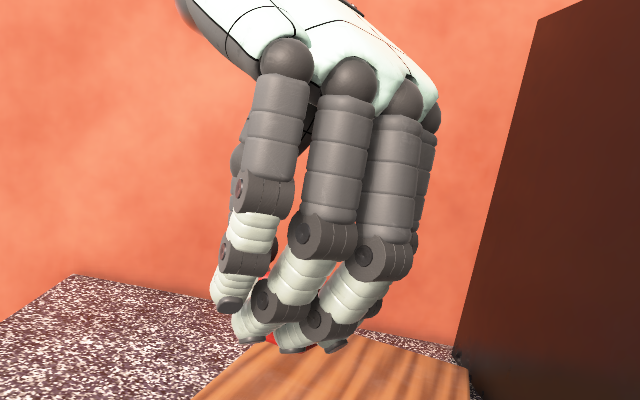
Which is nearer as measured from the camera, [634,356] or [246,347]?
[634,356]

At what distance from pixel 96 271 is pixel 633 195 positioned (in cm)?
90.1

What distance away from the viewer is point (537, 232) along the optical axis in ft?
2.63

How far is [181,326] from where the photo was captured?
0.90m

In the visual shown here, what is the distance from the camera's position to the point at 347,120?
152 mm

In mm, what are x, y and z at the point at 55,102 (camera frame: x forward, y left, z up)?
(987, 484, 179)

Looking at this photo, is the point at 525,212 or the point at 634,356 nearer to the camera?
the point at 634,356

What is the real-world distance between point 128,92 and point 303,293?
0.93 metres

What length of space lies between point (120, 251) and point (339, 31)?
3.170 ft

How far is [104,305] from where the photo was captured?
0.91 metres

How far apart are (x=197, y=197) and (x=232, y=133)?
139 millimetres

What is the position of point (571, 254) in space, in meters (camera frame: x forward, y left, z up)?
(0.701, -0.327, -0.071)

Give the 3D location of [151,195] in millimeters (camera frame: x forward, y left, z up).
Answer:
(1019, 318, 9)

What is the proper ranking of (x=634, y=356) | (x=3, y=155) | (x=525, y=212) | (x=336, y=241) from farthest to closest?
1. (x=3, y=155)
2. (x=525, y=212)
3. (x=634, y=356)
4. (x=336, y=241)

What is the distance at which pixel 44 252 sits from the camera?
1023 millimetres

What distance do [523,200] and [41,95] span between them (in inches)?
34.09

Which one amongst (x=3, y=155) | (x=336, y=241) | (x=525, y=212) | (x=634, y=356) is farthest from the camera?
(x=3, y=155)

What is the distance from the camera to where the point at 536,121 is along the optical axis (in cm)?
88.2

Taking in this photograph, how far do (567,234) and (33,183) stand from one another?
91.3 centimetres

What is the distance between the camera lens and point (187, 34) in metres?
0.98

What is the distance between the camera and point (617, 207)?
62.7cm

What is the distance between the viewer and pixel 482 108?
1.03 m

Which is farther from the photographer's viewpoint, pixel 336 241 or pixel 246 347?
pixel 246 347
